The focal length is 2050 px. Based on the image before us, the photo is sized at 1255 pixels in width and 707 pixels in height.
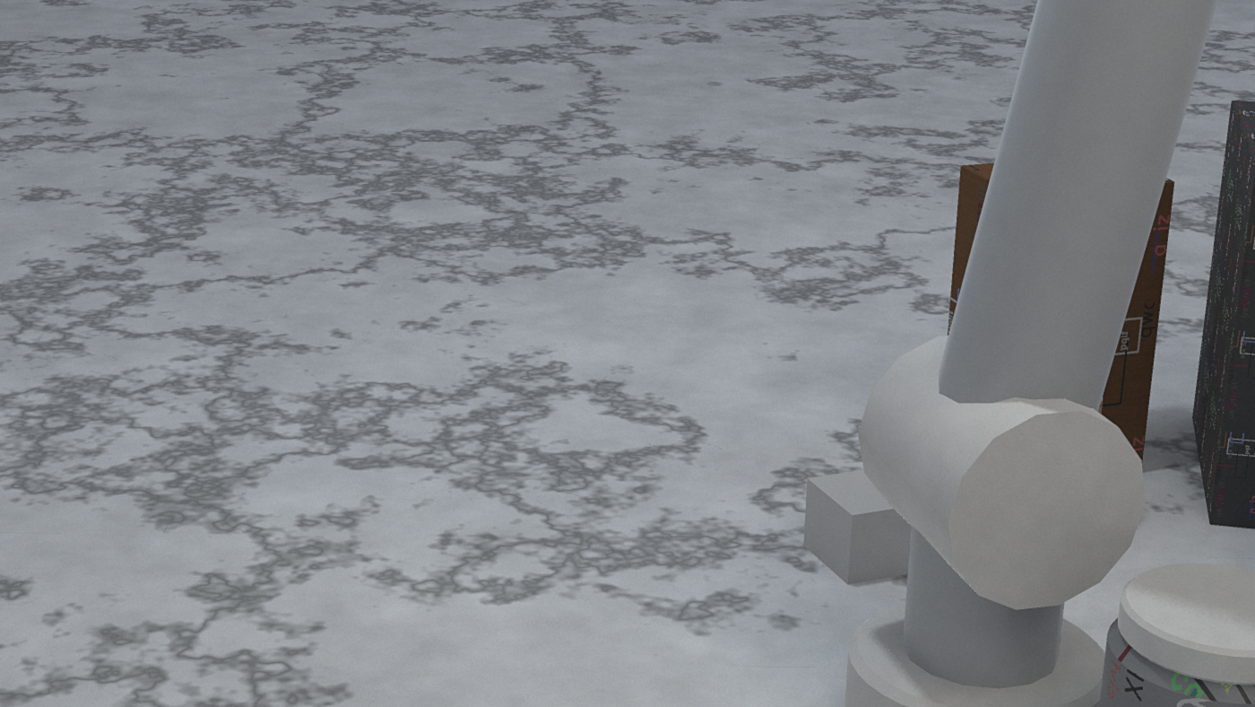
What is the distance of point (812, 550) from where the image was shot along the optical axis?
1.098m

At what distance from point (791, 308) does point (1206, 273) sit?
0.345 metres

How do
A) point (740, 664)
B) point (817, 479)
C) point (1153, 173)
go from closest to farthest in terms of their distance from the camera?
point (1153, 173) → point (740, 664) → point (817, 479)

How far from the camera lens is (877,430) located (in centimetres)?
91.0

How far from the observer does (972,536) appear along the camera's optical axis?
0.845 m

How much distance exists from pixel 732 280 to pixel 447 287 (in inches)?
8.42

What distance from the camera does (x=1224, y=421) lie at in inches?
44.19

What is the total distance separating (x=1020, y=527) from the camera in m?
0.850

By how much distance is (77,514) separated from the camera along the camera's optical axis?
112.6cm

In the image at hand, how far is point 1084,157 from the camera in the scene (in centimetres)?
82.2

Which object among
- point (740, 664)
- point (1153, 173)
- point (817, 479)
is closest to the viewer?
point (1153, 173)

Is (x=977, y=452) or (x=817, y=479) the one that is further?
(x=817, y=479)

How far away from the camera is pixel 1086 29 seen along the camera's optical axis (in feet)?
2.666

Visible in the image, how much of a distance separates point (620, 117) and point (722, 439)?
0.835 meters

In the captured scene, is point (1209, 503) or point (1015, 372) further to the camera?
point (1209, 503)

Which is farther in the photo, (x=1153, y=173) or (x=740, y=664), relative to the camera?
(x=740, y=664)

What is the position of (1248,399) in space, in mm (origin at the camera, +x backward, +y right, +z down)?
(-1116, 337, 25)

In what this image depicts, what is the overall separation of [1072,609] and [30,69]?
1487 mm

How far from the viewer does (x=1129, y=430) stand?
119.8 centimetres

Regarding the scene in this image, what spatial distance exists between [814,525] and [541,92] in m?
1.108

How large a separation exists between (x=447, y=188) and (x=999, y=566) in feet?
3.255

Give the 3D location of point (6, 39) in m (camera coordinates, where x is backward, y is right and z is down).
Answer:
(-2.319, -0.701, -0.354)

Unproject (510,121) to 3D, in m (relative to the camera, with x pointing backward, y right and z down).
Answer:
(-2.003, -0.114, -0.226)
